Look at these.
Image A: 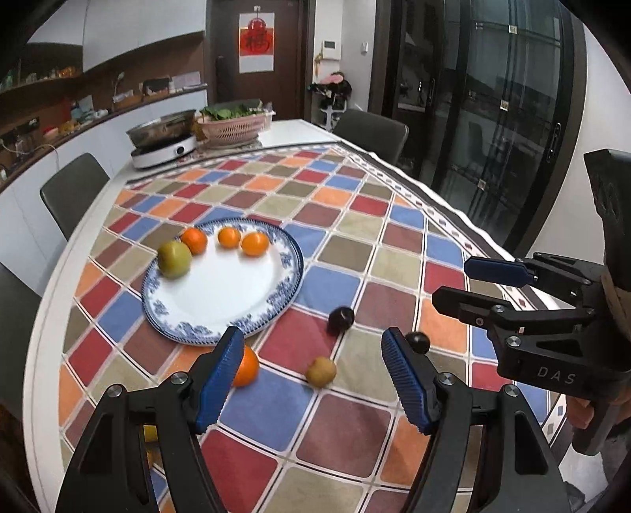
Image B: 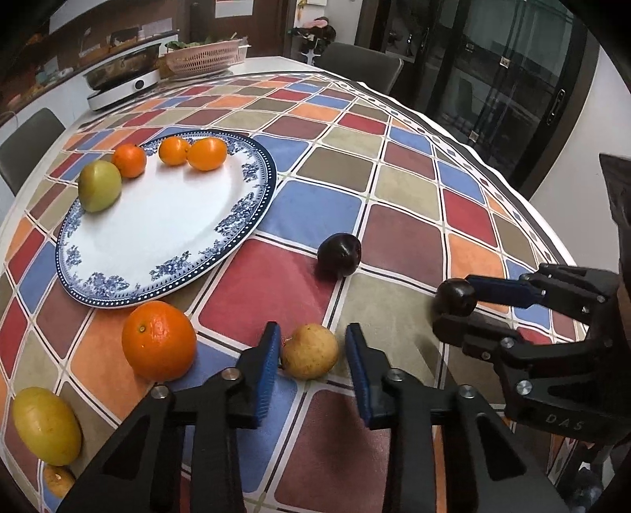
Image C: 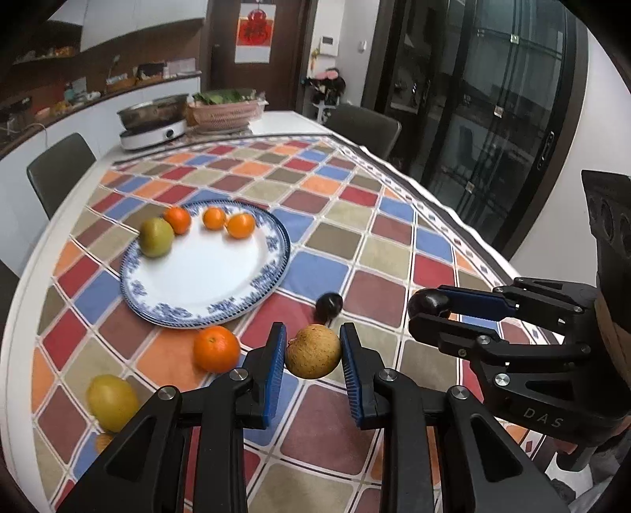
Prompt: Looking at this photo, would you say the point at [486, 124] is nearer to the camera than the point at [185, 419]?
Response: no

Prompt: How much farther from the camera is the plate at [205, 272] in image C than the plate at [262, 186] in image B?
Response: 8.2 centimeters

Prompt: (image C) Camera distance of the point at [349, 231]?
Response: about 34.6 centimeters

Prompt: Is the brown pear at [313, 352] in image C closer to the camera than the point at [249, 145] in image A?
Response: yes

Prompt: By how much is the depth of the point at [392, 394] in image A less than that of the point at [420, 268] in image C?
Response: 11.2 centimeters

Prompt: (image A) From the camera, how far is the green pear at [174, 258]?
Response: about 26.4 centimeters

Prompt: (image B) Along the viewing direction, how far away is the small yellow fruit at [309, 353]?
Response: about 10.1 centimeters

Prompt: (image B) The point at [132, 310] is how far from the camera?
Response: about 11.8 centimeters

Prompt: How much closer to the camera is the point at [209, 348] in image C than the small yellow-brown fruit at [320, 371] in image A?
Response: 2.7 centimeters

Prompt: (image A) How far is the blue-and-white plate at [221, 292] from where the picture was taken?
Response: about 27.4 centimeters

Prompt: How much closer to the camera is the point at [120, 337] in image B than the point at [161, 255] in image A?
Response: 15.3 centimeters

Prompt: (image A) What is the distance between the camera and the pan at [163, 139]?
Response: about 57.7 centimeters

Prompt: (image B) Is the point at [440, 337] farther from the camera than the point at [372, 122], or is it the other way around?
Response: the point at [372, 122]

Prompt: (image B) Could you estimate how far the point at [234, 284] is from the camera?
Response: about 14.0 centimeters

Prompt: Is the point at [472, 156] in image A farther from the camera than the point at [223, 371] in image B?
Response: yes

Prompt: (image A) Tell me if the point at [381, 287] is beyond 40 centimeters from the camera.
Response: no

